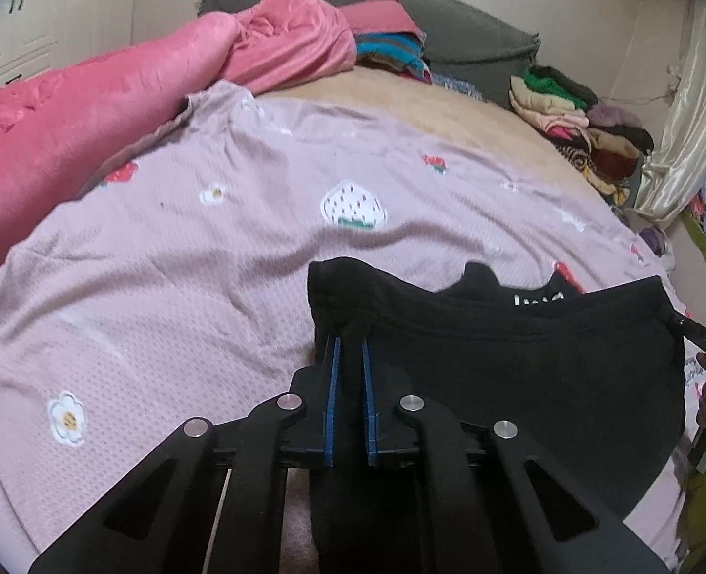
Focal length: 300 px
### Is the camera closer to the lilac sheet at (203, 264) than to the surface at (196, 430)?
No

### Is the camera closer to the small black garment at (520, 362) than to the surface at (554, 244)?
Yes

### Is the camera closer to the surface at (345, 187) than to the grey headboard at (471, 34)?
Yes

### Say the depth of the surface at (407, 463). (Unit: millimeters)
64 millimeters

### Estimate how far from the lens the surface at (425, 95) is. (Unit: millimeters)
964 millimeters

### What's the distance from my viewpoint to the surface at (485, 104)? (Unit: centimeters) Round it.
127 centimeters

